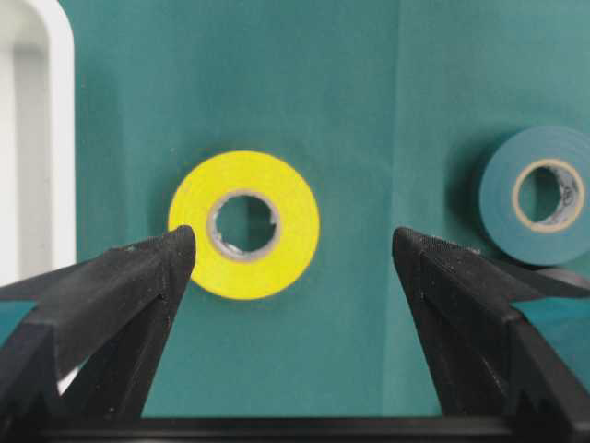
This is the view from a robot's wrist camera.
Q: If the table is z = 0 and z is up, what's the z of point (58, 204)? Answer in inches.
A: Its height is 1.7in.
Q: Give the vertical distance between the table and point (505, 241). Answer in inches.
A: It's 0.7in up.
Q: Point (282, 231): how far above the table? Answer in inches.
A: Its height is 0.7in.
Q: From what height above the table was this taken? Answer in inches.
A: The camera is at 12.3in.
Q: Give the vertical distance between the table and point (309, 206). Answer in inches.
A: It's 0.8in up.
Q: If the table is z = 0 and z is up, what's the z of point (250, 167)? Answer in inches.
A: It's 0.8in up.
